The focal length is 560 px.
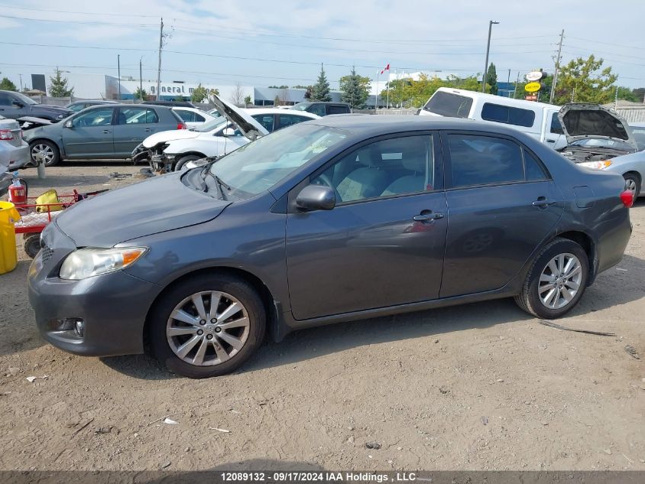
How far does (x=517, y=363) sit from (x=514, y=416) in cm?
71

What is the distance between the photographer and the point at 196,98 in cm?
7930

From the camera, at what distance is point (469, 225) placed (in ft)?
13.6

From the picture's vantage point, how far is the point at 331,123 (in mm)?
4570

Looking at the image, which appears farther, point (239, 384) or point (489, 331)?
point (489, 331)

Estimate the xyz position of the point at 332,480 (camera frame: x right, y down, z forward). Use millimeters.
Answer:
(52, 1193, 2783)

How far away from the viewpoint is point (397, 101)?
6713 centimetres

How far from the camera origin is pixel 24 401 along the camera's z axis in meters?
3.34

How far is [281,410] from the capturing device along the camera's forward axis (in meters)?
3.34

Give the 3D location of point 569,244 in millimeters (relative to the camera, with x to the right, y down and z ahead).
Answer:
(2063, 19, 4642)

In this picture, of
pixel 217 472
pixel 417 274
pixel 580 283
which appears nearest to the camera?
pixel 217 472

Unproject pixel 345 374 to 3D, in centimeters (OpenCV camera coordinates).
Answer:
(15, 90, 377)

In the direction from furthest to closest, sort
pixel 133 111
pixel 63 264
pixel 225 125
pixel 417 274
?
pixel 133 111 → pixel 225 125 → pixel 417 274 → pixel 63 264

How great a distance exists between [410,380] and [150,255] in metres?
1.87

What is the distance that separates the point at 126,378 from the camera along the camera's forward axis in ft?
11.9

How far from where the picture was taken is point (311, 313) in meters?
3.82

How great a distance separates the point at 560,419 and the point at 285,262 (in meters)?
1.94

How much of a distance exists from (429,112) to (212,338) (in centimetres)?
1117

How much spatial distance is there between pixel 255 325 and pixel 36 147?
1181cm

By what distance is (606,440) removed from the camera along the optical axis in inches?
125

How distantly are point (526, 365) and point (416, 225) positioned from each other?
1284 mm

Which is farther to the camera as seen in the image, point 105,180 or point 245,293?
point 105,180

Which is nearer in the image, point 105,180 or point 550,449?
point 550,449
